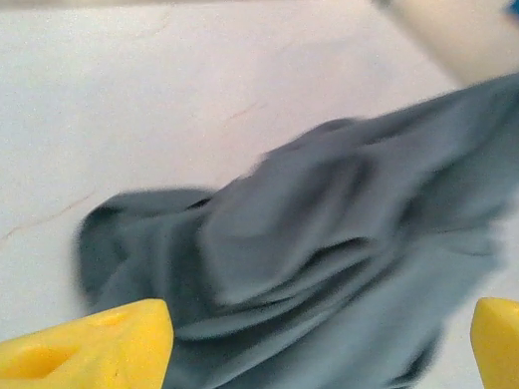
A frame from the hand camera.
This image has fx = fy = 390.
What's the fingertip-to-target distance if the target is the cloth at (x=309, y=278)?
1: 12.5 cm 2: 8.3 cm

1: 12.5 cm

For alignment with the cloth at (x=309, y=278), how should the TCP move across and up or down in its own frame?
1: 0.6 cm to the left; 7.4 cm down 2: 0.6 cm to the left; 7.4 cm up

1: 0.6 cm to the left; 7.4 cm down

